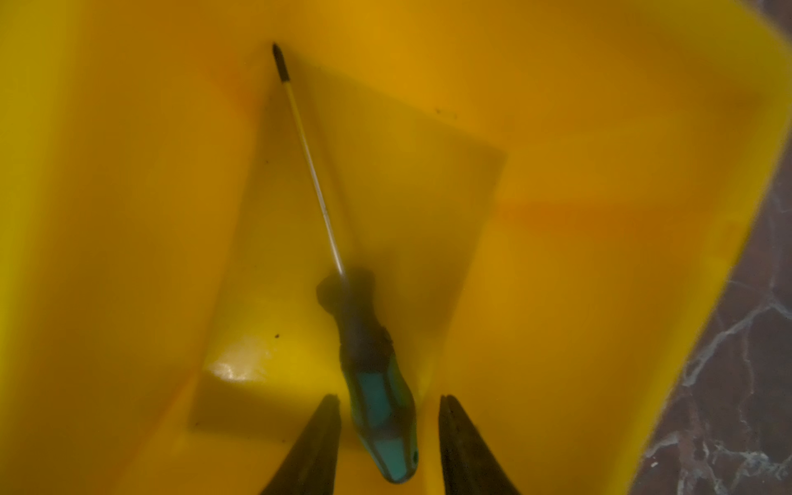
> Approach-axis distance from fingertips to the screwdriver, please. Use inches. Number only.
0.3
